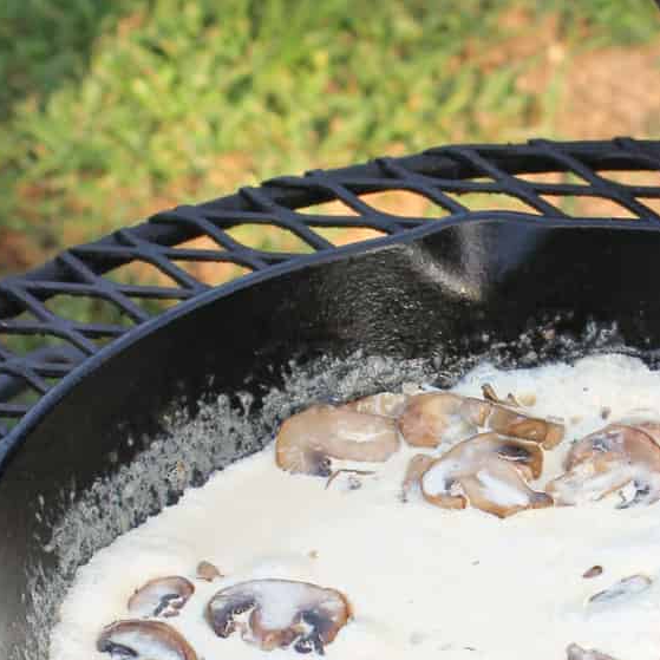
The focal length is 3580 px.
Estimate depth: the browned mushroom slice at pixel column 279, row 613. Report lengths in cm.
102.8 cm
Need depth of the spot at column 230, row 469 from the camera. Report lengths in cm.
109.7 cm
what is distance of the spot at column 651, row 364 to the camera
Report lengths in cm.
113.7 cm
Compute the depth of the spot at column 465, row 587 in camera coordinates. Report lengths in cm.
105.0 cm
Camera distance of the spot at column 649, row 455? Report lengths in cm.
109.7 cm
